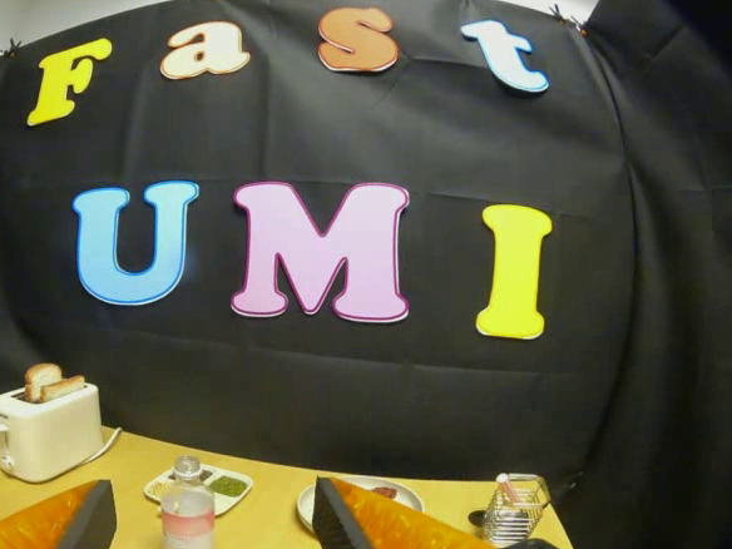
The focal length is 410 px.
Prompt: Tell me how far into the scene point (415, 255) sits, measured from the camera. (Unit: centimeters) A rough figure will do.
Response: approx. 81cm

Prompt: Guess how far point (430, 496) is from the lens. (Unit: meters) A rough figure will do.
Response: approx. 0.62m

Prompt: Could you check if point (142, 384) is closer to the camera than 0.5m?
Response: no

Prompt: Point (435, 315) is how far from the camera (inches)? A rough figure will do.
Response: approx. 31in

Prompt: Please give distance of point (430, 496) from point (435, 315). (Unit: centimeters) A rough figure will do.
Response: approx. 39cm

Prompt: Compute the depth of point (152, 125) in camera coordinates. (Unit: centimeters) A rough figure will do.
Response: approx. 82cm

